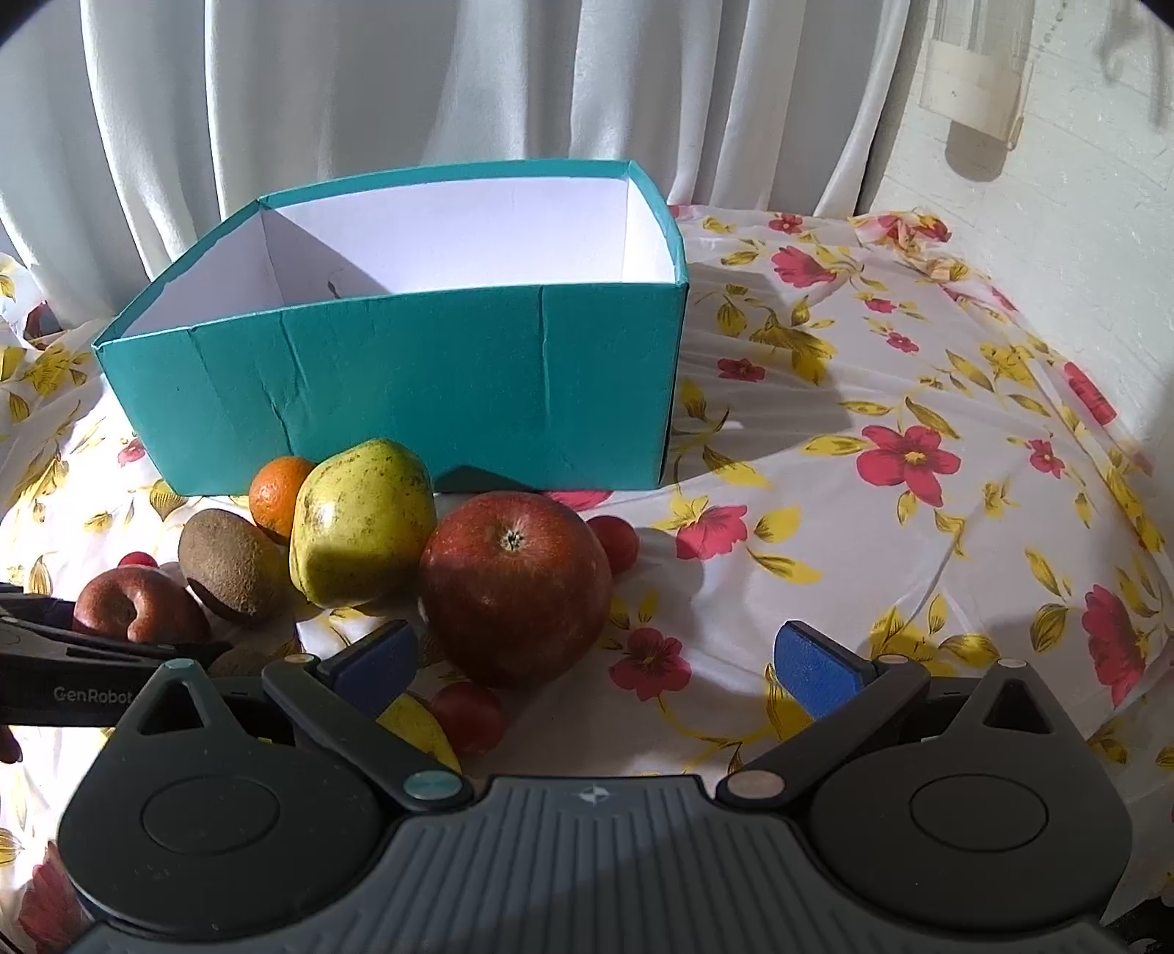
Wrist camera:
Q1. gripper aperture needed for the dark red apple at (515, 577)?
A1. 6.6 centimetres

Q2. Between the small orange at (275, 488) and the dark red apple at (515, 577), which is nearer the lens?
A2. the dark red apple

Q3. Which is the more distant of the yellow-green pear at (365, 511) and the flowered cloth at (890, 468)?
A3. the flowered cloth

